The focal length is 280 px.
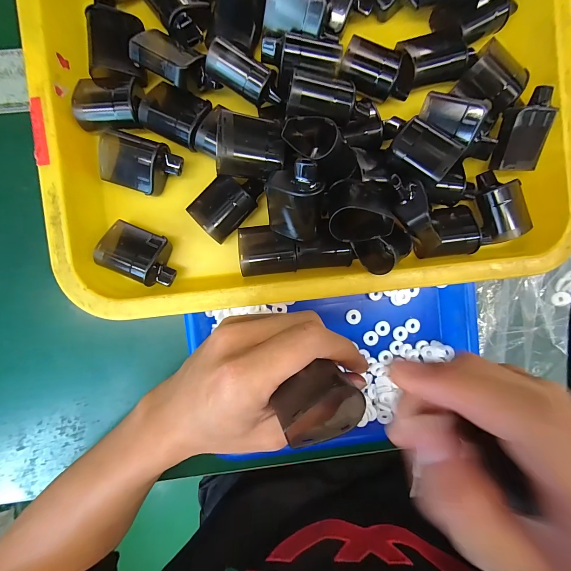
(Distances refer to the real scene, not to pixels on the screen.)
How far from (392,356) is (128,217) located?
256 millimetres

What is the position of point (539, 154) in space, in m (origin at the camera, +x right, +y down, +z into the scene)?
(0.192, -0.099, 0.215)

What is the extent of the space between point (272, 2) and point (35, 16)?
0.517 ft

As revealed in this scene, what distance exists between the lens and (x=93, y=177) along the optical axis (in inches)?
8.47

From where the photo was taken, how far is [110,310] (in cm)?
19.5

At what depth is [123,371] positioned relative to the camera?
0.261 metres

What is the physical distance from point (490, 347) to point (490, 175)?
0.152 m

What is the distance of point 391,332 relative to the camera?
266 millimetres

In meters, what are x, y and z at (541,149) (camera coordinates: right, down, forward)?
(0.192, -0.102, 0.213)

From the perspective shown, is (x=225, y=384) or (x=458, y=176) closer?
(x=225, y=384)

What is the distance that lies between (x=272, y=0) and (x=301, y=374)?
246 millimetres

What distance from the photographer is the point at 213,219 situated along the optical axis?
203mm

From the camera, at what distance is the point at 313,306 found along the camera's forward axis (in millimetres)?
262

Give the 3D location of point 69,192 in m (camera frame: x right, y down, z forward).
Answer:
(-0.150, -0.065, 0.197)

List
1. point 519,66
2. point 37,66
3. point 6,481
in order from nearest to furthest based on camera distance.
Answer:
point 37,66
point 519,66
point 6,481

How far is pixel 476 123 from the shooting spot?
0.189m

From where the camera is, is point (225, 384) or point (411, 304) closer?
point (225, 384)

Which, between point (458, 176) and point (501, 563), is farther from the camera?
point (458, 176)

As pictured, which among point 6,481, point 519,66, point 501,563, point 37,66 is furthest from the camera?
point 6,481

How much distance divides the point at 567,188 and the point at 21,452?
502 millimetres

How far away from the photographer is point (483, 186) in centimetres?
22.1

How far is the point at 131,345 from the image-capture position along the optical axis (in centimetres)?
26.2
